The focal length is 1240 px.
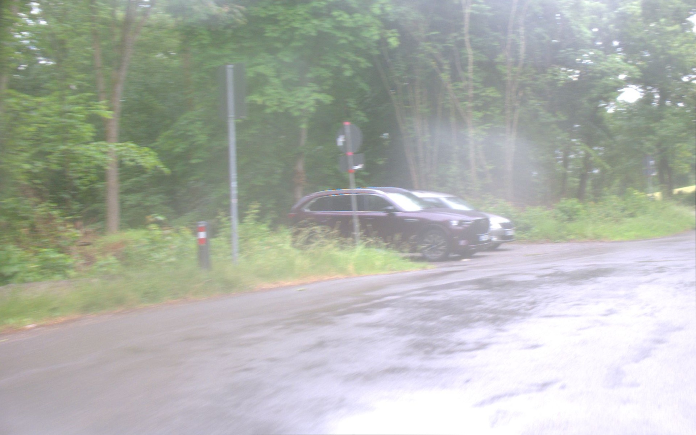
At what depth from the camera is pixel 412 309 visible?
47.6 feet

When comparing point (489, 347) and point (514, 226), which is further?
point (514, 226)

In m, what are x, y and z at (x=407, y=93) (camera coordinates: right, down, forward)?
(2.48, -4.77, 50.02)

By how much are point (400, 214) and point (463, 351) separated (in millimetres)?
17898

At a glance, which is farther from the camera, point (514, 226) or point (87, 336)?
point (514, 226)

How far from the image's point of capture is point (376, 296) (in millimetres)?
16255

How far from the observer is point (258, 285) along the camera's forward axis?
18216mm

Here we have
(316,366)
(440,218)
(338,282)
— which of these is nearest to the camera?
(316,366)

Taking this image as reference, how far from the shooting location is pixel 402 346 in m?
11.4

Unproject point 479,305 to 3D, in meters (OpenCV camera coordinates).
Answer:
(1.60, 1.09, 14.90)

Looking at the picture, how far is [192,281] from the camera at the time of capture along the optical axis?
17.1 metres

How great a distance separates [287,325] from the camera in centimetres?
1280

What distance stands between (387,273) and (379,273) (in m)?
0.21

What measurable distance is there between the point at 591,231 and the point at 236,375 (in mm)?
28086

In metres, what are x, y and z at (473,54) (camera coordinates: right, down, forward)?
(5.24, -6.48, 51.08)

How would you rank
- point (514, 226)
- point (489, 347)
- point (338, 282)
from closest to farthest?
1. point (489, 347)
2. point (338, 282)
3. point (514, 226)

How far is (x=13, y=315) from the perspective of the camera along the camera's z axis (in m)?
13.7

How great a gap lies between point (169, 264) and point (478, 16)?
92.5ft

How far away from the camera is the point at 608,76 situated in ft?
170

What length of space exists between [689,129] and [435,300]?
6314 cm

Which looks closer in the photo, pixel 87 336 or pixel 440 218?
pixel 87 336

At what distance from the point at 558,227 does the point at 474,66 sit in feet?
49.9

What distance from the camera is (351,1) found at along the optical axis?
4521 centimetres
